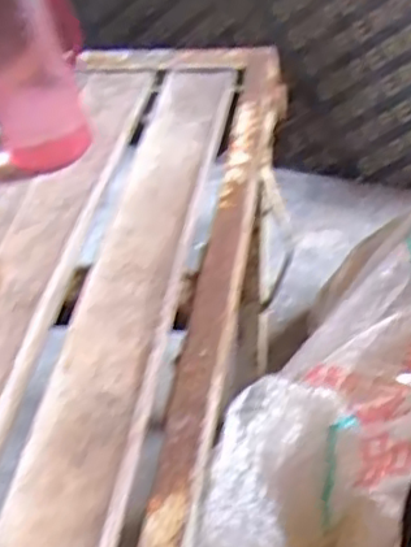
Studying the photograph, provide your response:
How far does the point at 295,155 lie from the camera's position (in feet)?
4.220

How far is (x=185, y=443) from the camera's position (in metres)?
0.379

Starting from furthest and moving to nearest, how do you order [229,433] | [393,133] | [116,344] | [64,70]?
[393,133] → [229,433] → [64,70] → [116,344]

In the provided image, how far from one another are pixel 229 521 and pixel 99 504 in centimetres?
22.7

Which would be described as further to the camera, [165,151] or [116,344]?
[165,151]

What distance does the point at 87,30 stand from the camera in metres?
1.375

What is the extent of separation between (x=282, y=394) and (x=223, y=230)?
18.9 cm

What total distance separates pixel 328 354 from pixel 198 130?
26.7 cm

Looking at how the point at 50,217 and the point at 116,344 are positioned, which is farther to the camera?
the point at 50,217

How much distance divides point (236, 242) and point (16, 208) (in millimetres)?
163

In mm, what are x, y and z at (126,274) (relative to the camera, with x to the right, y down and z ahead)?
(-51, 2, 480)

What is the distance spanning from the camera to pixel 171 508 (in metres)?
0.355

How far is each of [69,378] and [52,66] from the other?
247 millimetres

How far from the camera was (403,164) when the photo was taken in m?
1.233

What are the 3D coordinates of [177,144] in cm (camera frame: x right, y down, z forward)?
(-2.2, -10.1, 58.8)

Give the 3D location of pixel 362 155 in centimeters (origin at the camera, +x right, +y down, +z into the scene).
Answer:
(26.4, -19.7, 123.4)

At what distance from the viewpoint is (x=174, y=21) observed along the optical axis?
50.09 inches

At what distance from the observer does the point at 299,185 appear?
126.3cm

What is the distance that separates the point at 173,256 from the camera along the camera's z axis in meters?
0.489

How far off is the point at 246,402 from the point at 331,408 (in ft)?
0.262

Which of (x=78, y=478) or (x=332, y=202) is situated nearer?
(x=78, y=478)

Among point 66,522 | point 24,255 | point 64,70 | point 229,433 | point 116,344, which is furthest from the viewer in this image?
point 229,433

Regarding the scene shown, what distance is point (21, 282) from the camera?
1.584 feet
